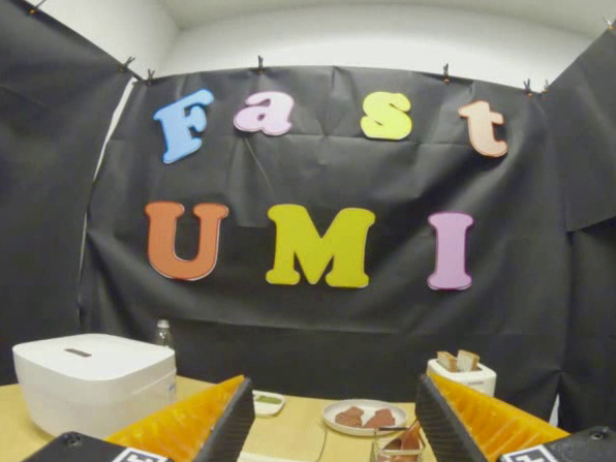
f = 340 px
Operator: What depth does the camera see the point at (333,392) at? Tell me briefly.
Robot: The point at (333,392) appears at a camera distance of 100.9cm.
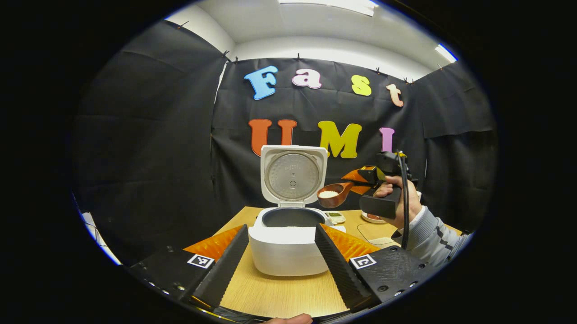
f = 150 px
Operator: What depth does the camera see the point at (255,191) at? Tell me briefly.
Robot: The point at (255,191) appears at a camera distance of 92.7cm.
